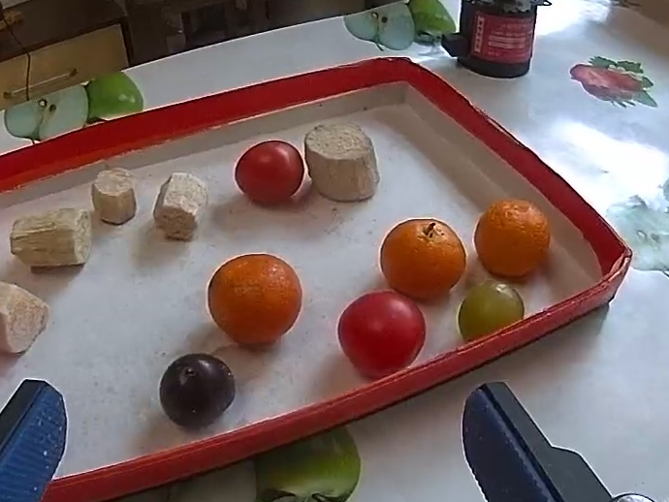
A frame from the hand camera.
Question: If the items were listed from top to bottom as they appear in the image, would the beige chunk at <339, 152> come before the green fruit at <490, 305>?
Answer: Yes

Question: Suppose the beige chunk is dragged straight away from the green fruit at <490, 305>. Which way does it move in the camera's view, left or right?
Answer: Left

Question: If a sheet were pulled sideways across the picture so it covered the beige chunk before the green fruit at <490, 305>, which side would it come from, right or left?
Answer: Left

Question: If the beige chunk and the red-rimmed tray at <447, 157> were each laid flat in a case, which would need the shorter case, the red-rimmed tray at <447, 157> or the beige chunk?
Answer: The beige chunk

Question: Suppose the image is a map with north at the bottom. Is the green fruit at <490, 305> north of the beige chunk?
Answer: Yes

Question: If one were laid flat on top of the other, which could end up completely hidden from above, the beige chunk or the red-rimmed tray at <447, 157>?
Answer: The beige chunk

